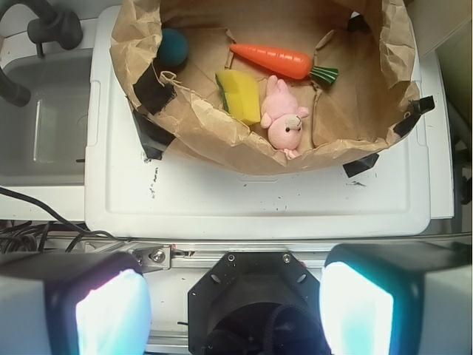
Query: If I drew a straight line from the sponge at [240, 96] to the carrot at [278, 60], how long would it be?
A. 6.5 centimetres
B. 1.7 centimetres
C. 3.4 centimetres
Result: A. 6.5 centimetres
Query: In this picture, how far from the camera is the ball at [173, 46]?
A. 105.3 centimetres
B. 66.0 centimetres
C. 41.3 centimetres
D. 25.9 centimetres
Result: D. 25.9 centimetres
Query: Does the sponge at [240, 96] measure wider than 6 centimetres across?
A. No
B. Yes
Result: A. No
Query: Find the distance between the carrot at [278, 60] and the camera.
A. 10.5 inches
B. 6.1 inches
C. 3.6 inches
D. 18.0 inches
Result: A. 10.5 inches
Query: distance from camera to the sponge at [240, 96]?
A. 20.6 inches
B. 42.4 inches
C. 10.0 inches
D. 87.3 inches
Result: C. 10.0 inches
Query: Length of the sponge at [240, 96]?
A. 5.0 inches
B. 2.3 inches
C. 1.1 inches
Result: B. 2.3 inches
